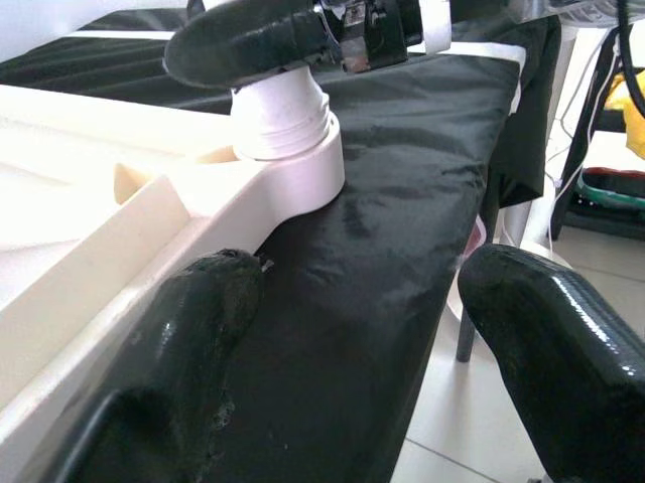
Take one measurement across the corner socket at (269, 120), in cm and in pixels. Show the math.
True size ≈ 4.8 cm
Edges: (233, 132), (328, 103)
Size in the image = sqrt((328 - 233)^2 + (132 - 103)^2) = 99 px
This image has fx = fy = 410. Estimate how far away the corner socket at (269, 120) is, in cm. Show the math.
Distance from the camera = focal length * true size / size in the image = 410 * 4.8 / 99 = 19.9 cm
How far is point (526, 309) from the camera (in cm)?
7.6
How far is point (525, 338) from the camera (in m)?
0.076
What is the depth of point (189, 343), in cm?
6.4
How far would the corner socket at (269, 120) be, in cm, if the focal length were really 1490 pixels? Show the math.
Distance from the camera = focal length * true size / size in the image = 1490 * 4.8 / 99 = 72.2 cm
